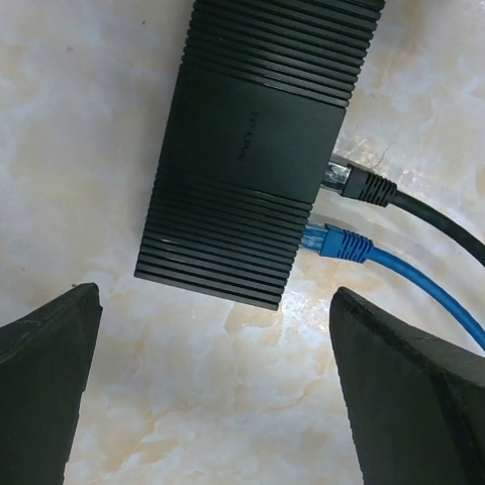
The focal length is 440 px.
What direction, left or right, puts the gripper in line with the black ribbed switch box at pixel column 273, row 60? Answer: The black ribbed switch box at pixel column 273, row 60? right.
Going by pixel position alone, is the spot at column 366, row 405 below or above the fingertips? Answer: The spot at column 366, row 405 appears below the fingertips in the image.
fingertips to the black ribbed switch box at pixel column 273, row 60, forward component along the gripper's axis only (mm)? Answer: Approximately 71 mm.
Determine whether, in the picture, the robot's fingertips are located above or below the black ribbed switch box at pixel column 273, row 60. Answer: The robot's fingertips appear below the black ribbed switch box at pixel column 273, row 60 in the picture.
